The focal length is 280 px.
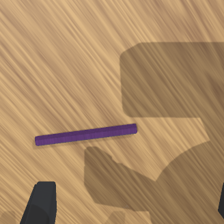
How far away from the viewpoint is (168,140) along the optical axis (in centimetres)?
16.7

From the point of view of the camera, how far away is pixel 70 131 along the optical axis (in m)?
0.159

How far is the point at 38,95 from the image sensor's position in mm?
151

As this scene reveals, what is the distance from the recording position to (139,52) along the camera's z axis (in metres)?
0.149

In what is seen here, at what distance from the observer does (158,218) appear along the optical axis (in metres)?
0.183

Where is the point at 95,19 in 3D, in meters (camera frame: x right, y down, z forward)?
(-0.009, -0.046, 0.142)

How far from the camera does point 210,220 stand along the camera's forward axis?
0.187 meters

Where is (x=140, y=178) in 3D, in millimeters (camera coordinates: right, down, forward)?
(17, 41, 173)

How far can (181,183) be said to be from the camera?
0.578 ft

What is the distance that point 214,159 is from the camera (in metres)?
0.173

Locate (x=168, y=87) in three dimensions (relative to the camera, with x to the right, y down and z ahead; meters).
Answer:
(0.030, -0.013, 0.157)

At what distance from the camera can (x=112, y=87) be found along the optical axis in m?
0.154
